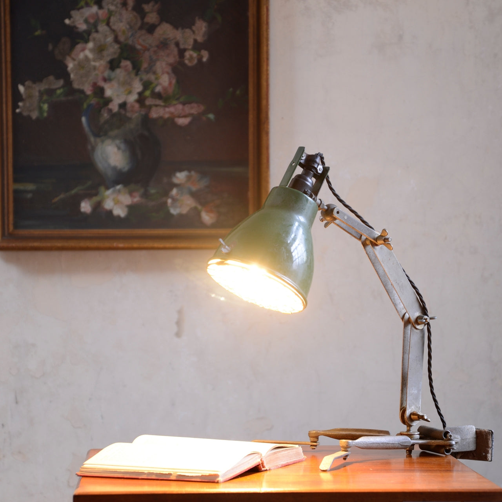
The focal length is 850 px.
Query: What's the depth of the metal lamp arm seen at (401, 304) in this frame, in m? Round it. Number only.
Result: 1.44
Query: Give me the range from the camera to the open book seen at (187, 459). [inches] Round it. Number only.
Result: 49
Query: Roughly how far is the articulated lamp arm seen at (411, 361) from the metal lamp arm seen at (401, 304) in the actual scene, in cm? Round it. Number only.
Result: 10
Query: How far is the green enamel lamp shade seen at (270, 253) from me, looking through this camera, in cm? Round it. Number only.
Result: 121
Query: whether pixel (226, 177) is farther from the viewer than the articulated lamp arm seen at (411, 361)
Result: Yep.
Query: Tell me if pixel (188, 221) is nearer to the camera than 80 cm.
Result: Nope.
